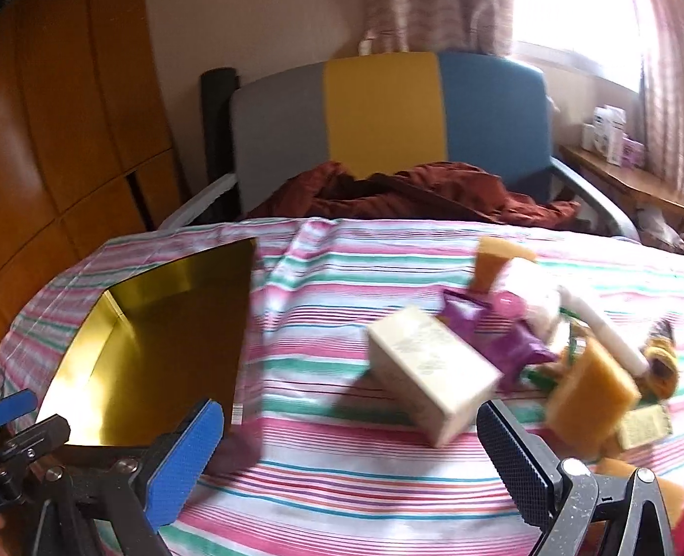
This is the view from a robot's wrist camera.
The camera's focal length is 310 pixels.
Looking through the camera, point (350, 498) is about 16.6 cm away.
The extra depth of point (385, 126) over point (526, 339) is 67.1 cm.
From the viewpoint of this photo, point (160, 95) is 115.9 cm away.
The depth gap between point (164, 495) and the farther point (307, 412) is 17.3 cm.
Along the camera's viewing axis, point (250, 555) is 13.2 cm out.
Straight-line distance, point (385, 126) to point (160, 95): 119.7 cm.
